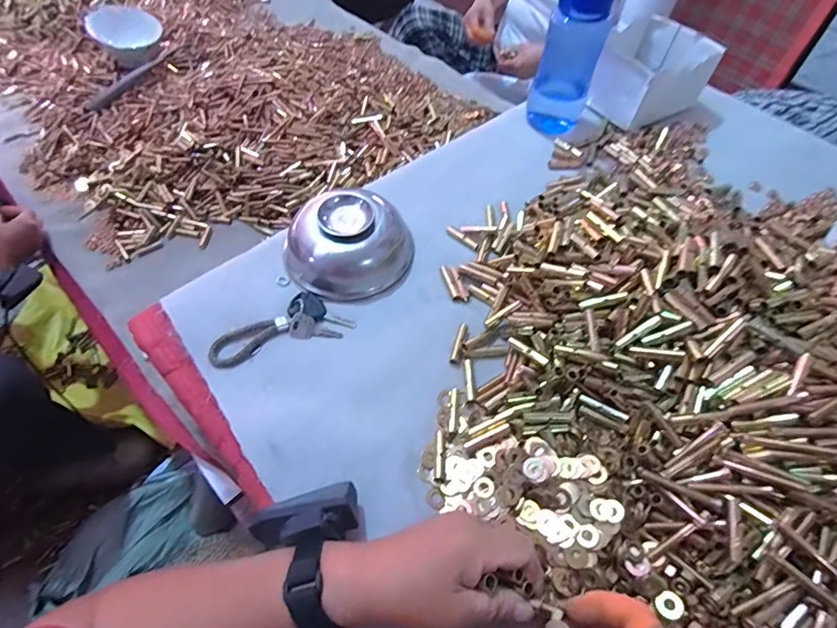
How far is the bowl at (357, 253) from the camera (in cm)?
51.2
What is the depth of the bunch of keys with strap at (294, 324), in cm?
46.5
